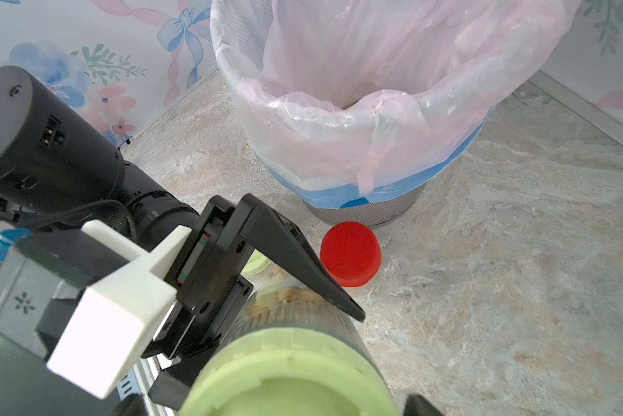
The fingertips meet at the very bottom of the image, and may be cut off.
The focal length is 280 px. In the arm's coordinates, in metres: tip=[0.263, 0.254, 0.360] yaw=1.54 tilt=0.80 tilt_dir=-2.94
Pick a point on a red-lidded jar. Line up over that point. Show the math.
Red-lidded jar: pixel (350, 252)
Going straight down, the gripper lands at: (333, 361)
Offset right in the picture: about 0.032 m
Offset up in the picture: about 0.114 m
Picture right, in the arm's axes = (cos(yaw), sin(yaw)) = (cos(1.54), sin(1.54)) = (0.031, 1.000)
Picture up, in the arm's axes = (-sin(yaw), cos(yaw)) = (-1.000, 0.031)
Move = offset right * picture right + offset up * picture up = 0.032 * (0.031, 1.000) + 0.114 * (-1.000, 0.031) = (-0.113, 0.036) m
Goal = tip + move = (0.263, 0.254) + (-0.113, 0.036) = (0.150, 0.290) m
Length of the move = sqrt((-0.113)^2 + 0.036^2) = 0.119 m
Lined up to begin with (within 0.02 m)? 0.119 >= 0.02, so no
